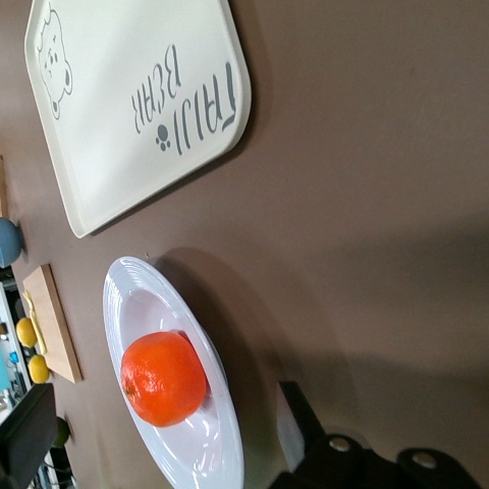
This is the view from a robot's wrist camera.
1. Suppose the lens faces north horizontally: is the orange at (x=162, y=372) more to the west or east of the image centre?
West
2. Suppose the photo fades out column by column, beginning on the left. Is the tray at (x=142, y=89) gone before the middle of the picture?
Yes
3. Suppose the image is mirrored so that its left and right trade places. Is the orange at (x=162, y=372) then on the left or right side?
Right
